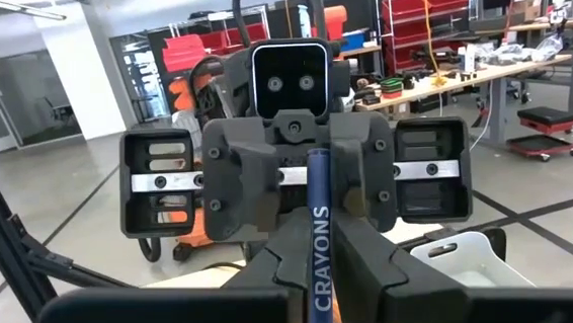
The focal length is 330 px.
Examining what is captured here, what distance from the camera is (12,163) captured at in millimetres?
5216

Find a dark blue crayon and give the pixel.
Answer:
(317, 237)

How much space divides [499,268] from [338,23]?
1.836 meters

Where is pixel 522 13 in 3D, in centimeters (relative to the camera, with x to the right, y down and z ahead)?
(241.3, -151.0, 332.6)

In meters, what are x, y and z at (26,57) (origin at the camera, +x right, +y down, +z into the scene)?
(-3.988, -1.600, 4.974)

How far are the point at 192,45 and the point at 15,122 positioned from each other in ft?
15.416

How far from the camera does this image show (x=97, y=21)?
4.914 metres

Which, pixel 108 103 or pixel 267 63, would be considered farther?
pixel 108 103

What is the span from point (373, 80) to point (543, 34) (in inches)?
66.19

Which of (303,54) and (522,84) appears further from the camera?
(522,84)

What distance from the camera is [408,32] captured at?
3785mm

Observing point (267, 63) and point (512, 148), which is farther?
point (512, 148)

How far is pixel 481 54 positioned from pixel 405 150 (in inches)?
122.02

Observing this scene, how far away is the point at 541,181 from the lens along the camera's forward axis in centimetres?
227.3

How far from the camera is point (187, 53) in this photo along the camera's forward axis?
2.376m

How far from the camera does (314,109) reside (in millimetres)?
197

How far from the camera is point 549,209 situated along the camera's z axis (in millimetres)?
1992

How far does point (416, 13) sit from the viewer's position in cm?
383.8
